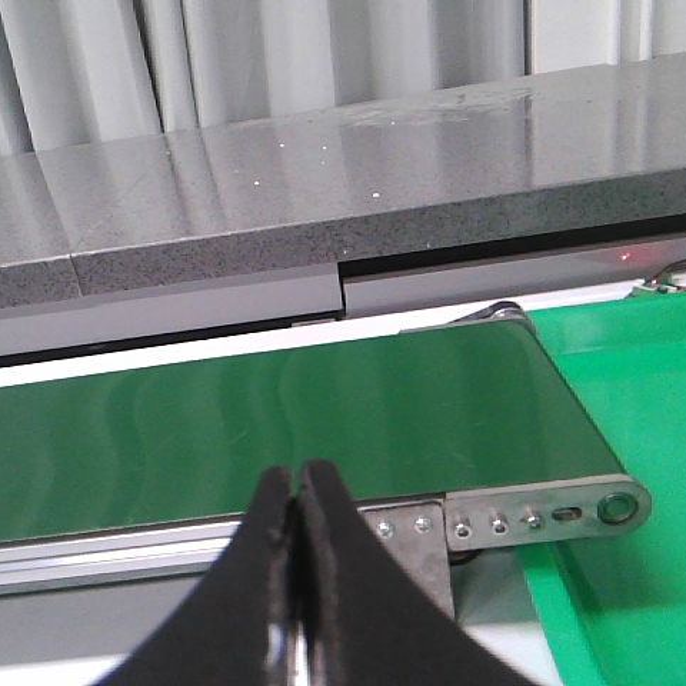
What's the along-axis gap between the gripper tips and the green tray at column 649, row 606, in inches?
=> 5.9
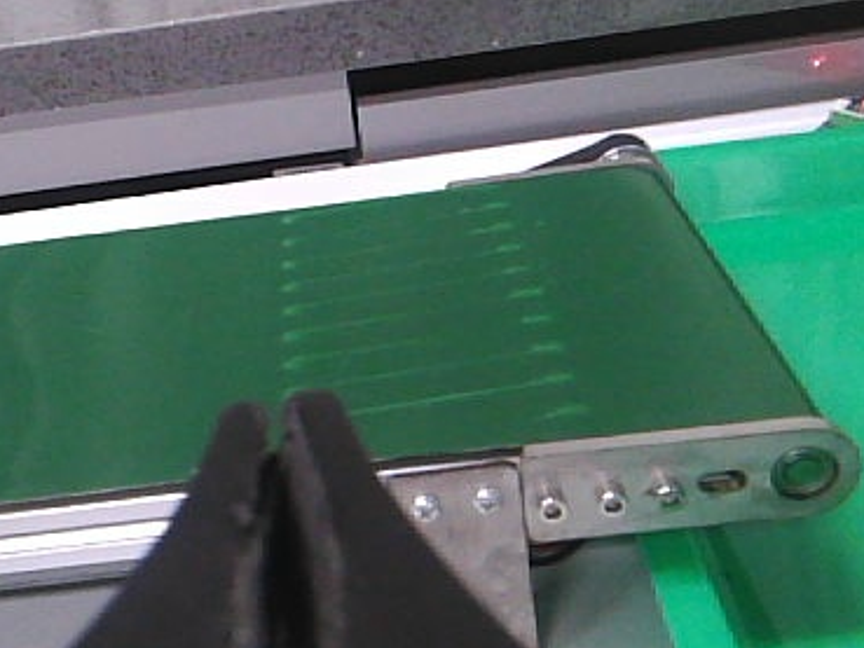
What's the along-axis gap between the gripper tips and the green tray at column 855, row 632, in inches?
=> 5.9
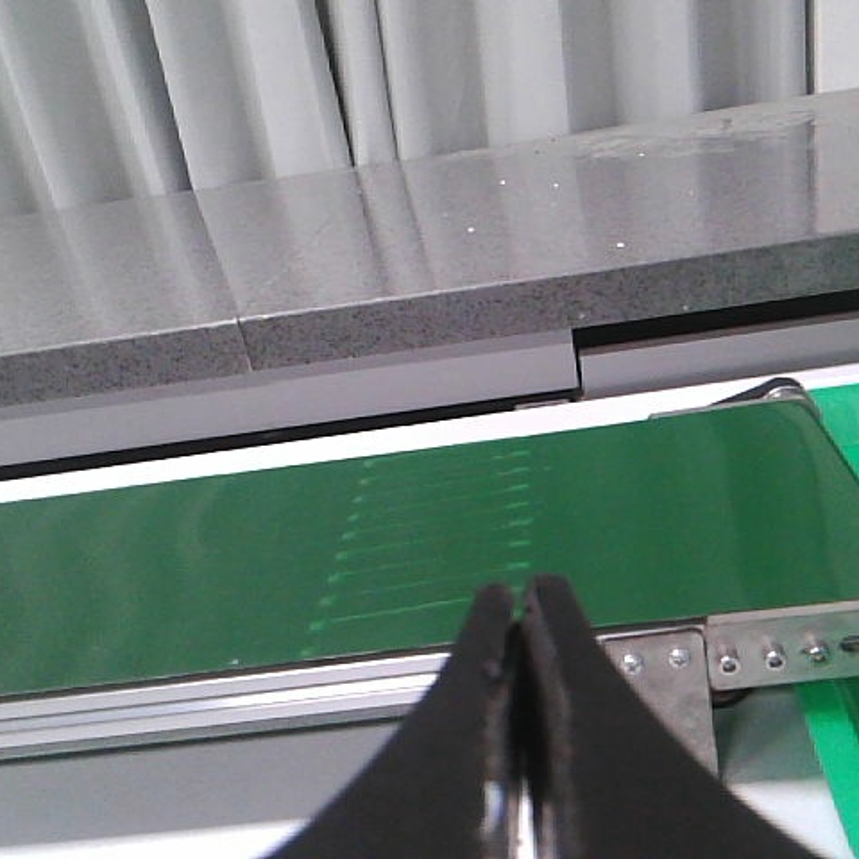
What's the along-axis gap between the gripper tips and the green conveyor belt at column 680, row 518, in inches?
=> 8.4
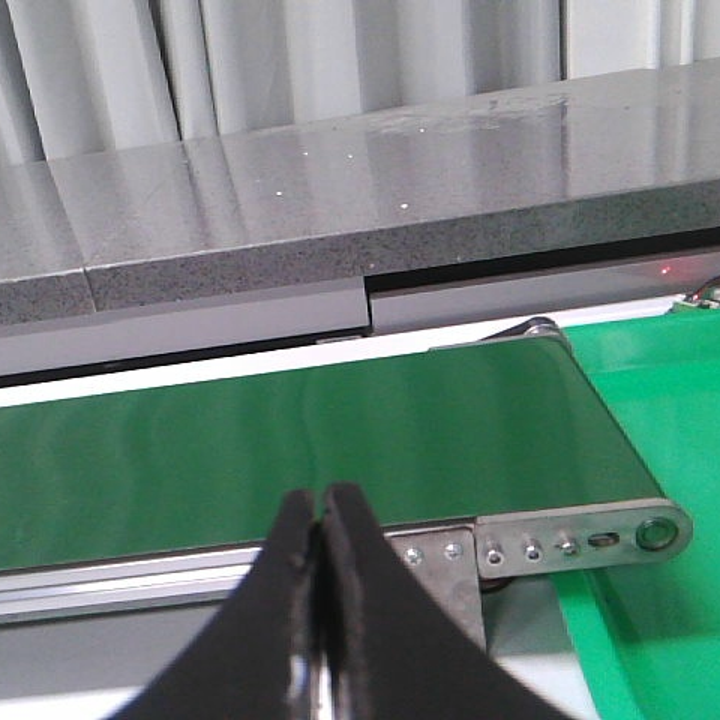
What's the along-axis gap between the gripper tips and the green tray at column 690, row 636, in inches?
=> 5.9
